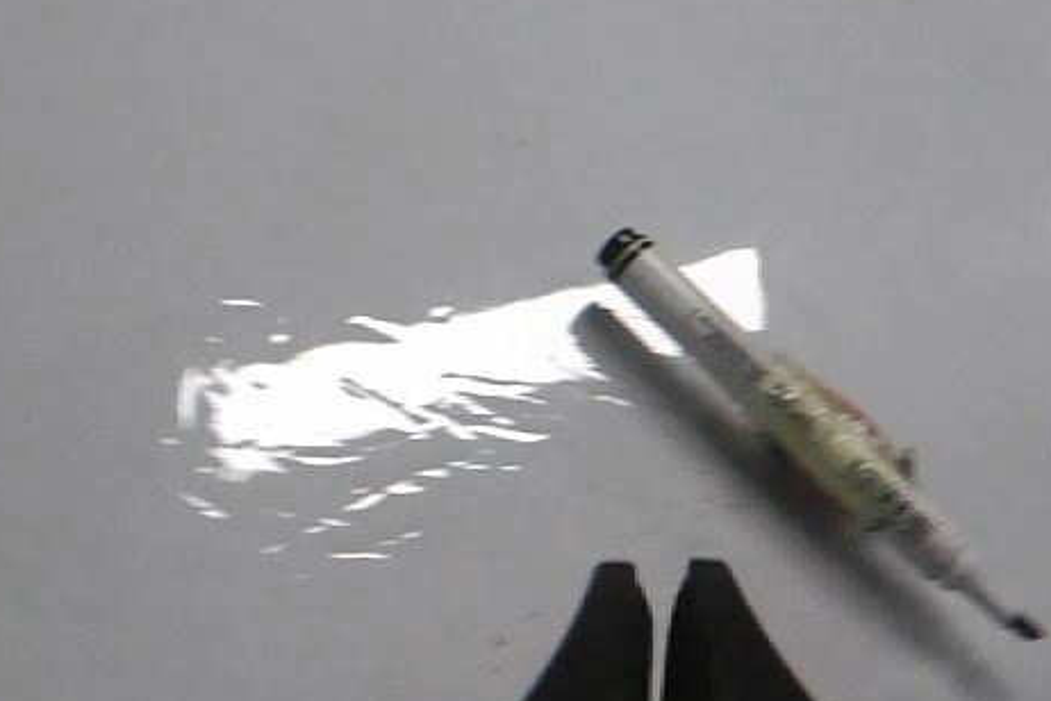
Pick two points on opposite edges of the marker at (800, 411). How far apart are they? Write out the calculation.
Actual span ~ 14.5 cm
Edge pixels: (613, 237), (1042, 635)
Span in pixels = sqrt((1042 - 613)**2 + (635 - 237)**2) = 585 px
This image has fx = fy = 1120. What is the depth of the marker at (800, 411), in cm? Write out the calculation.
Depth = focal length * actual span / span in pixels = 1120 * 14.5 / 585 = 27.8 cm
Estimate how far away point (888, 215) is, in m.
0.34
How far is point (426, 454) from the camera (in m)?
0.26
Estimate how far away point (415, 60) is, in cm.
31.6
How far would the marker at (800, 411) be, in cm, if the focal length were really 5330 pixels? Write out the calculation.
Depth = focal length * actual span / span in pixels = 5330 * 14.5 / 585 = 132.1 cm
